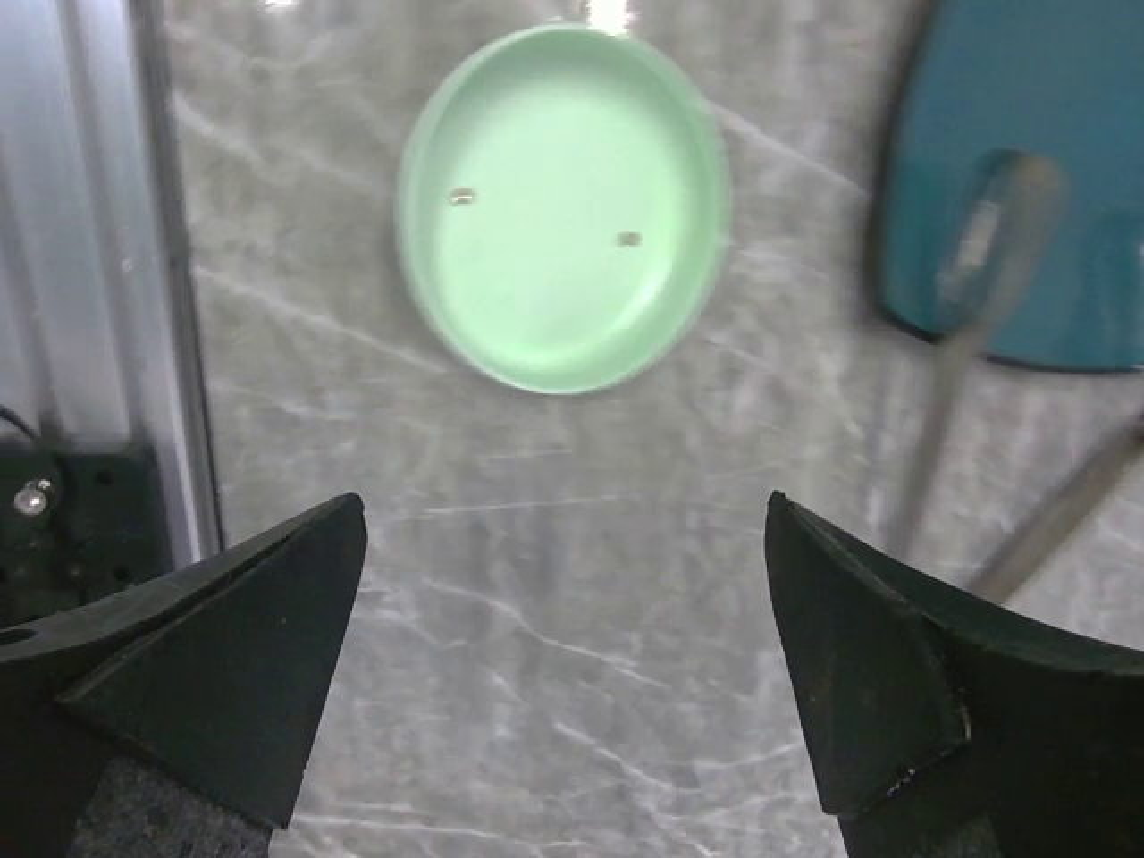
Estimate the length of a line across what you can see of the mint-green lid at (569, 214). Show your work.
Real span ≈ 11.4 cm
Edge pixels: (449, 75), (678, 340)
Apparent span = √((678 - 449)² + (340 - 75)²) = 350 px
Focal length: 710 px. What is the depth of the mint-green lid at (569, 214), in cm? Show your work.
Distance = focal length × real span / apparent span = 710 × 11.4 / 350 = 23.1 cm
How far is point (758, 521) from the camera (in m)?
0.316
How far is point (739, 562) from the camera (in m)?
0.323
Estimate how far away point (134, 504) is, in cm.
26.5
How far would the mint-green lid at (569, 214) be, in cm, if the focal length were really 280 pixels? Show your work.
Distance = focal length × real span / apparent span = 280 × 11.4 / 350 = 9.1 cm
